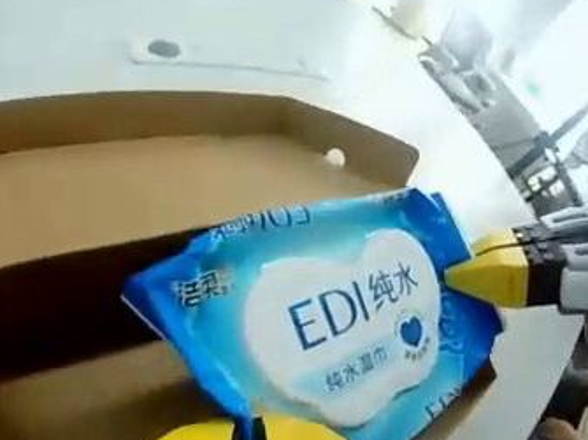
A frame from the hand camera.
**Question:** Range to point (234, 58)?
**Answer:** approximately 17.6 inches

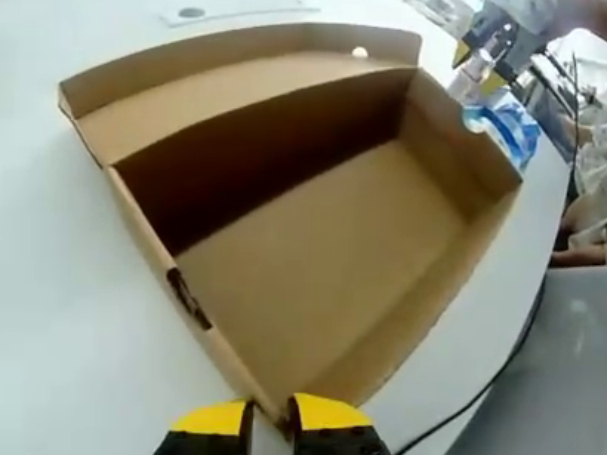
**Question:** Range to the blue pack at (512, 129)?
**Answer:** approximately 16.5 inches

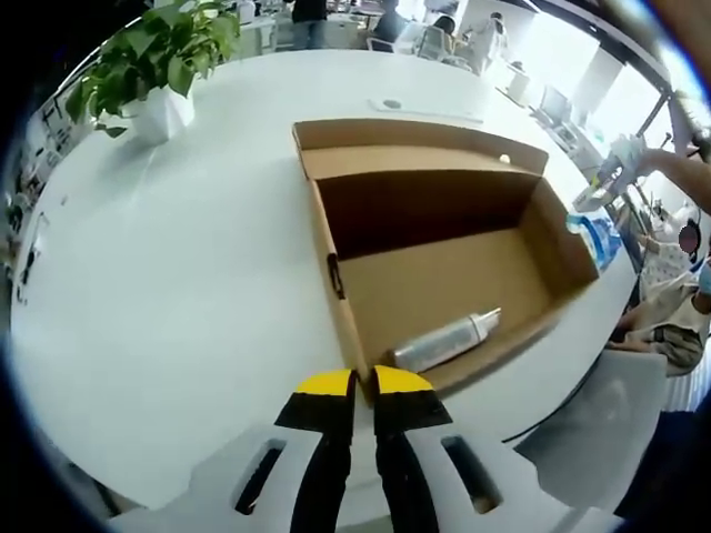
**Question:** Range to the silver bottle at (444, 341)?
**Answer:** approximately 7.1 inches

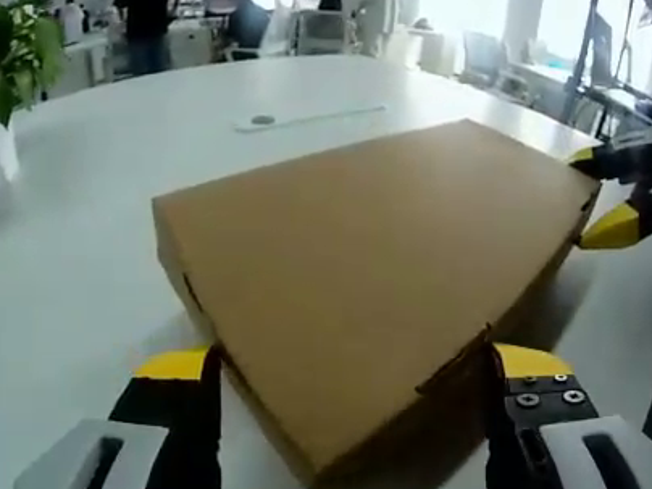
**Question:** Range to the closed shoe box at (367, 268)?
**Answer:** approximately 5.1 inches

